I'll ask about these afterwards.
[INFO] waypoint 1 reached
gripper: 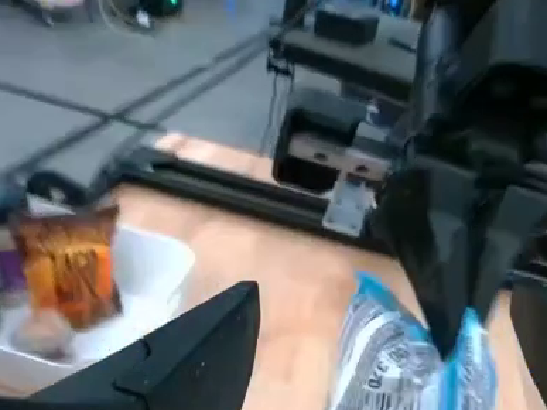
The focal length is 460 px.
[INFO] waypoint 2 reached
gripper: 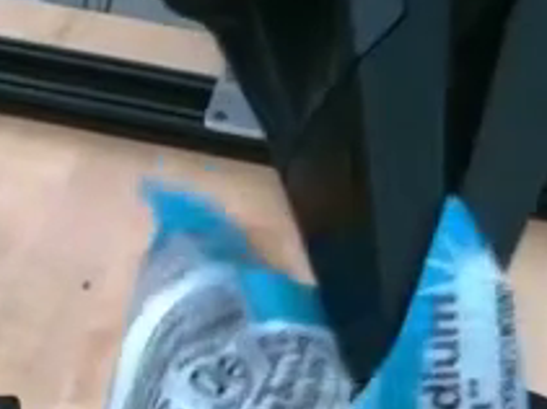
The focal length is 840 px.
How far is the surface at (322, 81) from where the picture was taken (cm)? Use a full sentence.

The image puts the surface at (322, 81) at a depth of 10.6cm.

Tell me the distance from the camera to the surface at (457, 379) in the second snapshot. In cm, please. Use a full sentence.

The depth of the surface at (457, 379) in the second snapshot is 8.7cm.

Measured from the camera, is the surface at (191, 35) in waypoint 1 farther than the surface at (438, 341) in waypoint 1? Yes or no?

yes

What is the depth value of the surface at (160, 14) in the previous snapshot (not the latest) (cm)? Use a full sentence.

The surface at (160, 14) in the previous snapshot (not the latest) lies at roughly 448.9cm from the camera.

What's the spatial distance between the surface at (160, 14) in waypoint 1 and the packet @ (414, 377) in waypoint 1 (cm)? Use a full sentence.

The distance separating the surface at (160, 14) in waypoint 1 and the packet @ (414, 377) in waypoint 1 is roughly 482.8cm.

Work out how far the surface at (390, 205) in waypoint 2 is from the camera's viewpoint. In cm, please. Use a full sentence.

The surface at (390, 205) in waypoint 2 lies at roughly 9.6cm from the camera.

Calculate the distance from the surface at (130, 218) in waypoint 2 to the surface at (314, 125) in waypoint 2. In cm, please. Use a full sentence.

A string stretched from the surface at (130, 218) in waypoint 2 to the surface at (314, 125) in waypoint 2 would measure 40.4cm.

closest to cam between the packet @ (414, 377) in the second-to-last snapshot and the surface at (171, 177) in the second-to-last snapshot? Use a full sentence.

The nearer to the camera, of the packet @ (414, 377) in the second-to-last snapshot and the surface at (171, 177) in the second-to-last snapshot, is the packet @ (414, 377) in the second-to-last snapshot.

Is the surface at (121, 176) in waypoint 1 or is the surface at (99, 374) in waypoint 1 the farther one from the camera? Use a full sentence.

Out of the surface at (121, 176) in waypoint 1 and the surface at (99, 374) in waypoint 1, the one further from the camera is the surface at (121, 176) in waypoint 1.

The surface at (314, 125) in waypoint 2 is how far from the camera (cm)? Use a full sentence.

The camera is separated from the surface at (314, 125) in waypoint 2 by 10.7cm.

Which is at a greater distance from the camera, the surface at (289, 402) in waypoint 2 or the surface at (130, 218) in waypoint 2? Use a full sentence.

Out of the surface at (289, 402) in waypoint 2 and the surface at (130, 218) in waypoint 2, the one further from the camera is the surface at (130, 218) in waypoint 2.

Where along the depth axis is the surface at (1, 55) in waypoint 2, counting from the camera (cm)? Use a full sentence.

The camera sees the surface at (1, 55) in waypoint 2 at a depth of 59.8cm.

